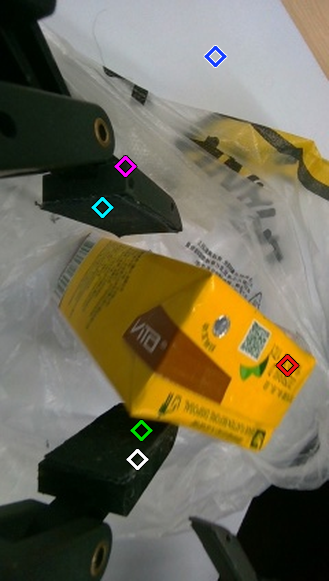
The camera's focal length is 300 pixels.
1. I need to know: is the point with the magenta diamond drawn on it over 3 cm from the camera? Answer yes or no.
Yes
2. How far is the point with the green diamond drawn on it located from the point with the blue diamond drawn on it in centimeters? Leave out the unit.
20.4
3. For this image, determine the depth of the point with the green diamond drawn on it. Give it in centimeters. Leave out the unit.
8.7
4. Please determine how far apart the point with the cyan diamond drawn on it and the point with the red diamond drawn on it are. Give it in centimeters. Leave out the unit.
7.4
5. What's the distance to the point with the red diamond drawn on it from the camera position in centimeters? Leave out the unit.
9.6
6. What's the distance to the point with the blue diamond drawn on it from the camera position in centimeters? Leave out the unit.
17.5
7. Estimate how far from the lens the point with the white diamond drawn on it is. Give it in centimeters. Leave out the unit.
7.4
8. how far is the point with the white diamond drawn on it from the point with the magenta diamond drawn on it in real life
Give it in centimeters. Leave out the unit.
7.2
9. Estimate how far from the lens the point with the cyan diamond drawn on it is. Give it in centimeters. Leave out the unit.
7.8
